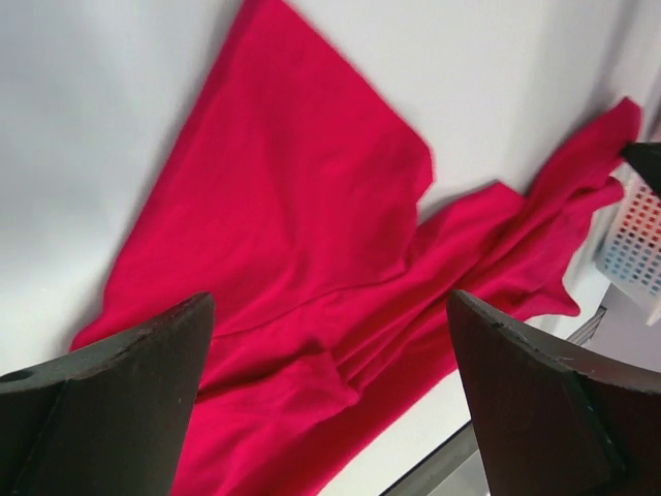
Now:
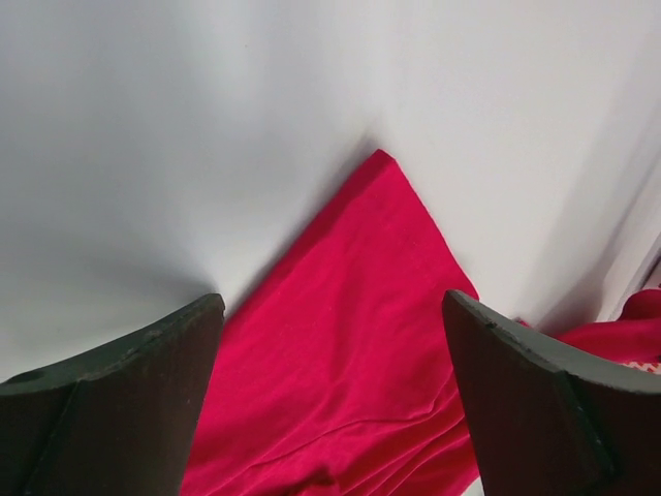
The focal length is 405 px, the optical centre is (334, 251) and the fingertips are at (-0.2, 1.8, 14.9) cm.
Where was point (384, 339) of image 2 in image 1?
[336, 200]
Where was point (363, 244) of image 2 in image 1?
[274, 93]
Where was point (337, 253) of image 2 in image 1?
[248, 105]
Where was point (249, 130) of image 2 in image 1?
out of view
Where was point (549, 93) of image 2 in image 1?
out of view
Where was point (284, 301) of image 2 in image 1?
[206, 161]
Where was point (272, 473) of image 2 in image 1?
[254, 343]
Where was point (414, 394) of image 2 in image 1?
[382, 254]
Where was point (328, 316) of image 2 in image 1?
[264, 178]
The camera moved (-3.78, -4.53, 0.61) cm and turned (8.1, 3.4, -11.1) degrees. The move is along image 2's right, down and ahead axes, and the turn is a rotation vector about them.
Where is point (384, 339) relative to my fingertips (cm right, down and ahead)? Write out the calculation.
In image 1: (336, 200)
Lens distortion: small
Without the rotation = (336, 200) rotated by (-8.1, -3.4, 11.1) degrees = (316, 256)
Shift in y = 256 - 339 = -83 px
Pixels from centre = 256 - 251 = 5 px
Depth = (focal length · move down - pixels from centre · move ahead) / shift = (405 · (-4.53) - 5 · 0.61) / (-83) = (-1834.65 - 3.05) / (-83) = -1837.7 / (-83) = 22.1 cm
Right of the camera = (x - centre x) · depth / focal length = (384 - 334) · 22.1 / 405 = 2.7 cm
Down from the camera = (y - centre y) · depth / focal length = (339 - 251) · 22.1 / 405 = 4.8 cm
Offset = (right, down, depth) - fingertips = (2.7, 4.8, 22.1) - (-0.2, 1.8, 14.9) = (2.9, 3.0, 7.2) cm
Between the fingers? no
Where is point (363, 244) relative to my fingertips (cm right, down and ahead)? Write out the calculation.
In image 1: (274, 93)
Lens distortion: small
Without the rotation = (274, 93) rotated by (-8.1, -3.4, 11.1) degrees = (278, 144)
Shift in y = 144 - 244 = -100 px
Pixels from centre = 144 - 251 = -107 px
Depth = (focal length · move down - pixels from centre · move ahead) / shift = (405 · (-4.53) - (-107) · 0.61) / (-100) = (-1834.65 - (-65.27)) / (-100) = -1769.38 / (-100) = 17.7 cm
Right of the camera = (x - centre x) · depth / focal length = (363 - 334) · 17.7 / 405 = 1.3 cm
Down from the camera = (y - centre y) · depth / focal length = (244 - 251) · 17.7 / 405 = -0.3 cm
Offset = (right, down, depth) - fingertips = (1.3, -0.3, 17.7) - (-0.2, 1.8, 14.9) = (1.5, -2.1, 2.8) cm
Between the fingers? no
